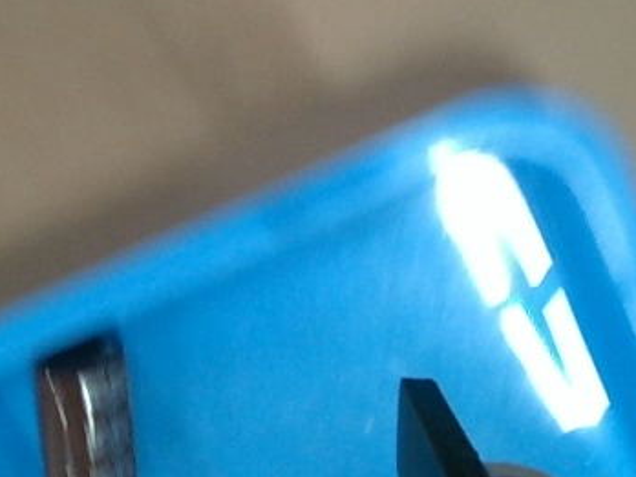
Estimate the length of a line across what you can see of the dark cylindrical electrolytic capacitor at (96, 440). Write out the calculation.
True span ≈ 3.0 cm
Opposite edges: (43, 446), (134, 436)
Apparent span = √((134 − 43)² + (446 − 436)²) = 92 px
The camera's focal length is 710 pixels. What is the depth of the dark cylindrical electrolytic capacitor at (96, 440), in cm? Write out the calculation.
Depth = focal length × true span ÷ apparent span = 710 × 3.0 ÷ 92 = 23.2 cm
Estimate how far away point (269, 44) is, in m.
0.223
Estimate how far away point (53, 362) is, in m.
0.224
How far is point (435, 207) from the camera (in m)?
0.224
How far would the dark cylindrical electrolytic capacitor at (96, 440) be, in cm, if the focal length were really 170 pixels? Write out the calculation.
Depth = focal length × true span ÷ apparent span = 170 × 3.0 ÷ 92 = 5.5 cm
